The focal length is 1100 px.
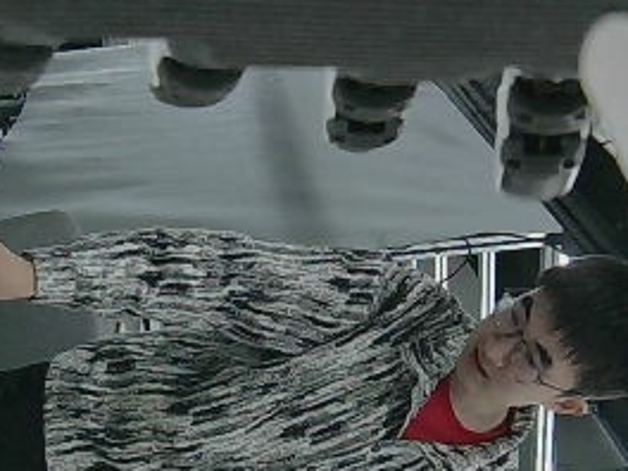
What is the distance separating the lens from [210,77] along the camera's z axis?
19.0 cm

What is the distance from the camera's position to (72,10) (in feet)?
0.342

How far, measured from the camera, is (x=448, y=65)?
110mm

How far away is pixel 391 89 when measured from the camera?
21.5 centimetres

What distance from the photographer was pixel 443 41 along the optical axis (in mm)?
106
